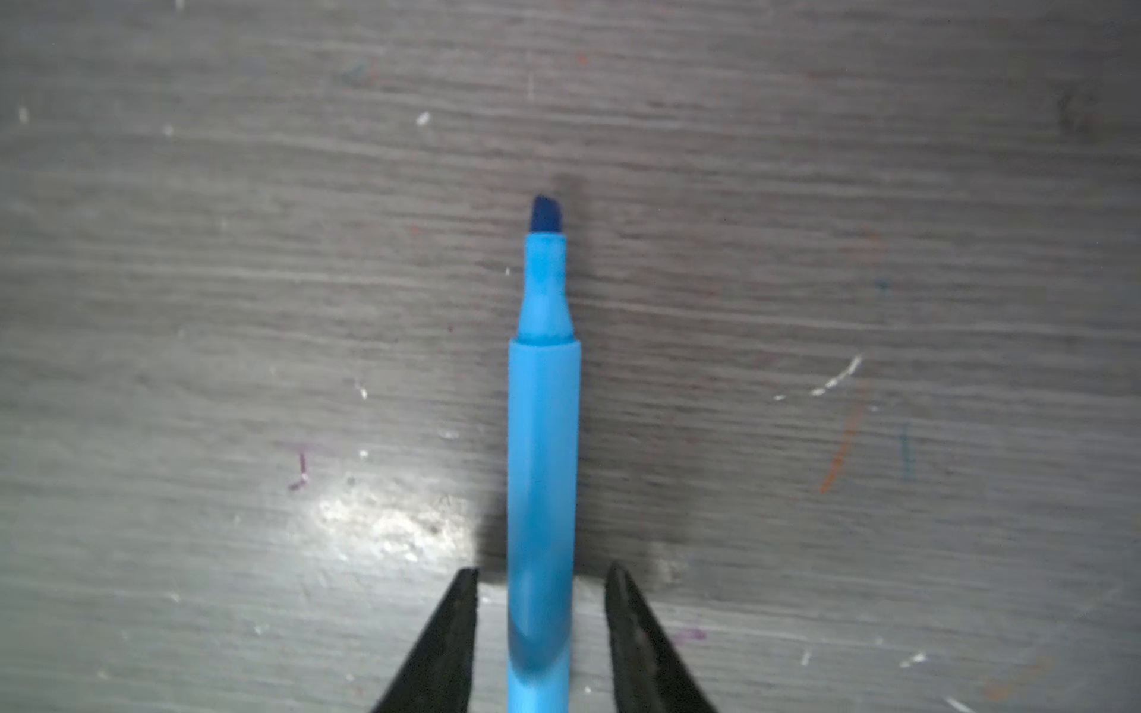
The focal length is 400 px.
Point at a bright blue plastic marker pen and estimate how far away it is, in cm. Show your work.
Location: (544, 360)
Edges: (508, 453), (577, 455)
Size in the image = √((577 - 508)² + (455 - 453)²) = 69 px
Real size ≈ 1.4 cm
Distance from the camera = focal length · real size / size in the image = 400 · 1.4 / 69 = 8.1 cm
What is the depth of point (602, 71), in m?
0.078
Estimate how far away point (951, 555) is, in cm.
9.3
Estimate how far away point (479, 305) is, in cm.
8.9
